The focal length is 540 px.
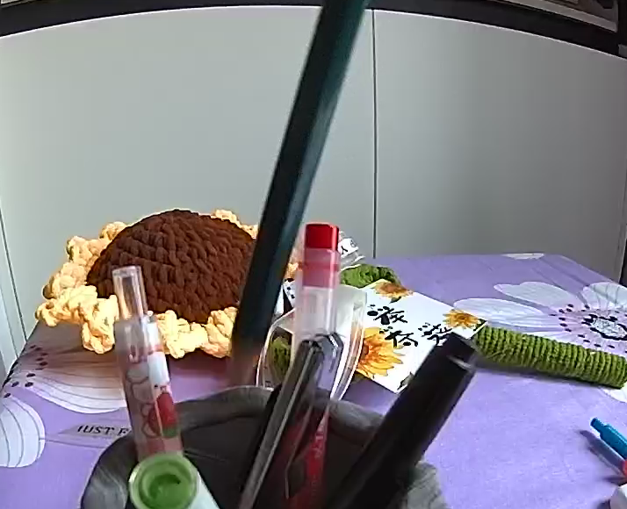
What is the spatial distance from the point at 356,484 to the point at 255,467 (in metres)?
0.02

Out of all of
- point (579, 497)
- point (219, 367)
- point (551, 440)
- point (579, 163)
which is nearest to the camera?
point (579, 497)

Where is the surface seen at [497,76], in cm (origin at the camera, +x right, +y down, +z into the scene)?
(28.0, -28.4, 76.8)

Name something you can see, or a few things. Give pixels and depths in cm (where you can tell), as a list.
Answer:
- purple floral tablecloth (530,475): 23.4 cm
- crochet sunflower (179,264): 34.5 cm
- pink patterned pen (143,369): 9.7 cm
- dark green pencil (320,89)
- black marker (399,448): 9.2 cm
- red-capped pen (319,276): 11.1 cm

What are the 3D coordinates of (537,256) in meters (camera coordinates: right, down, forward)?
(0.268, -0.008, 0.609)

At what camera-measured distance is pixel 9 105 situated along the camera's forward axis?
59.8 centimetres

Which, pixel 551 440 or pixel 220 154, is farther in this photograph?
pixel 220 154

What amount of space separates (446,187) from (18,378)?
25.52 inches

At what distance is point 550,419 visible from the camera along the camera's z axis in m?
0.28

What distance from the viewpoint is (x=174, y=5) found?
0.65 metres

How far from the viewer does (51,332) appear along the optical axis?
1.301ft

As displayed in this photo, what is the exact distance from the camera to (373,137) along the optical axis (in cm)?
74.5

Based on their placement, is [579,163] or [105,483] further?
[579,163]

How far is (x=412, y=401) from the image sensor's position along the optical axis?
91 mm

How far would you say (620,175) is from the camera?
88.2cm

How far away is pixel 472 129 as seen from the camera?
78.0 centimetres

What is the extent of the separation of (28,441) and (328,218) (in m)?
0.56

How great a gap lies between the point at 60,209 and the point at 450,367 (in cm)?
67.1
